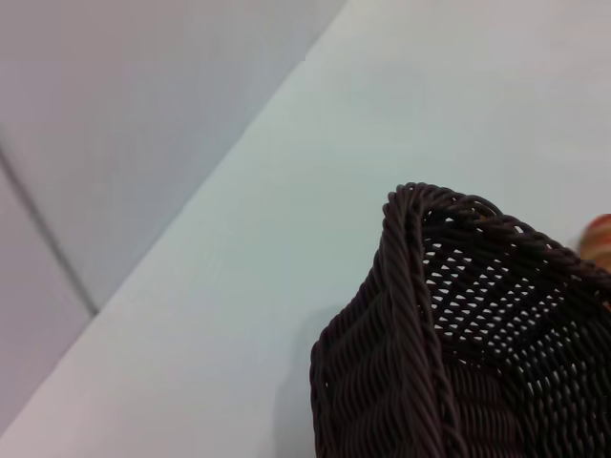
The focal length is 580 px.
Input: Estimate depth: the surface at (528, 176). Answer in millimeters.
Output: About 501 mm from the camera.
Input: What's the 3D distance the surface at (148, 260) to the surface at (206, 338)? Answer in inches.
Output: Approximately 3.5 in.
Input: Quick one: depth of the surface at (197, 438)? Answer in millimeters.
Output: 375 mm, roughly.
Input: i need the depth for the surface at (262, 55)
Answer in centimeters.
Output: The depth is 54.0 cm.
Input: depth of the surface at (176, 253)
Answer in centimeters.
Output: Estimated at 47.6 cm.
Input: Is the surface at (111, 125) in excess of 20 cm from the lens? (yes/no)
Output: Yes
